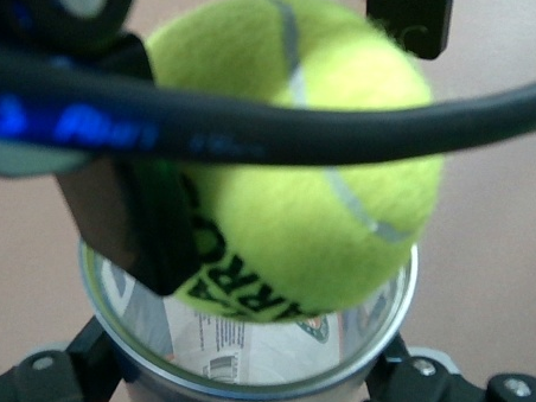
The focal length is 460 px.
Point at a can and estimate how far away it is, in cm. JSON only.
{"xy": [250, 397], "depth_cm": 9.7}
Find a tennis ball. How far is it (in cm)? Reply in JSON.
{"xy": [300, 243], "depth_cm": 8.9}
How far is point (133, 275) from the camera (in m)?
0.094
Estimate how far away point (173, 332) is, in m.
0.166
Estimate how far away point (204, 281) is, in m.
0.098
